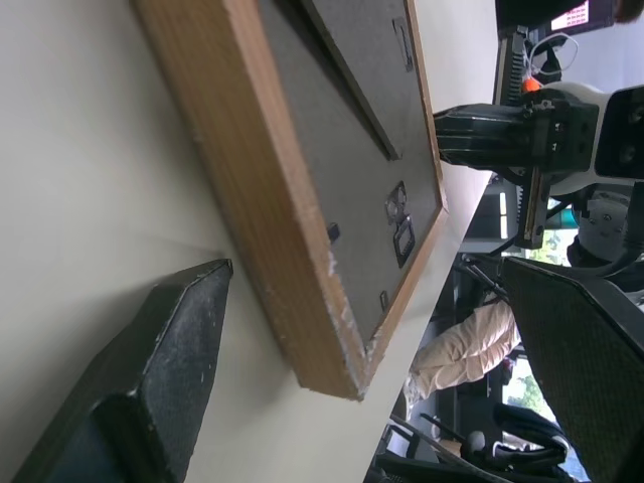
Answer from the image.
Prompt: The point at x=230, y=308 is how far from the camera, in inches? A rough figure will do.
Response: 4

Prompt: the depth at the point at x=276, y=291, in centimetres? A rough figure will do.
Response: 10

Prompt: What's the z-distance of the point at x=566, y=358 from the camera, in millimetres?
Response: 73

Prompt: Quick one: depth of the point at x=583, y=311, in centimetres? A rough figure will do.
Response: 7

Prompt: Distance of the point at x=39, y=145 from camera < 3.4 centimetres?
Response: no

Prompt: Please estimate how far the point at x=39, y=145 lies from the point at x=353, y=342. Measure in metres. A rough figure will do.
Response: 0.08

